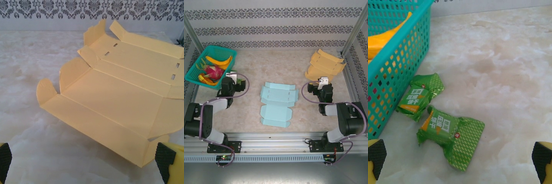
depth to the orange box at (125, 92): 26.2 cm
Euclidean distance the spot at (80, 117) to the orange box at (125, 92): 9.9 cm
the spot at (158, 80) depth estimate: 29.0 cm
